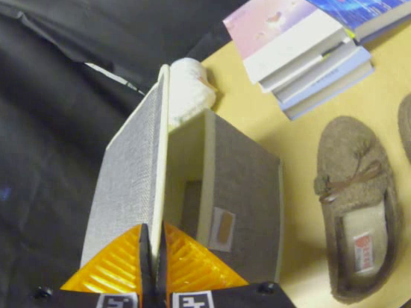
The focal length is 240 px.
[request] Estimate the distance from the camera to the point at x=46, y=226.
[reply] It's about 19.0 in away.
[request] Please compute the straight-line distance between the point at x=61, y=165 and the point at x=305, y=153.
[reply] That's roughly 22.0 in.
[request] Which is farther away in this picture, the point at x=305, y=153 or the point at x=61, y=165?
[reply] My answer is the point at x=61, y=165.
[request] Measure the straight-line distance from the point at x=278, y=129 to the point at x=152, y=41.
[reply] They're about 21.9 in apart.
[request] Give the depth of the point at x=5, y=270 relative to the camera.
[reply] Looks like 14.4 in.
